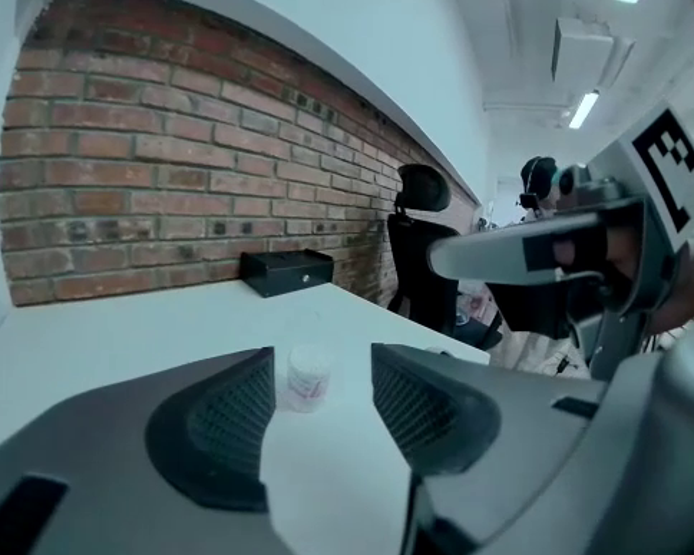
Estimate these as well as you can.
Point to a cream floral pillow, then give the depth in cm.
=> not found
Tell me the distance from the camera to the spot at (472, 382). Round it.
=> about 6 cm
What is the direct line distance between the spot at (263, 55) and the spot at (298, 390)? Round it.
=> about 75 cm
Do you have the container in sight? Answer yes or no.
=> yes
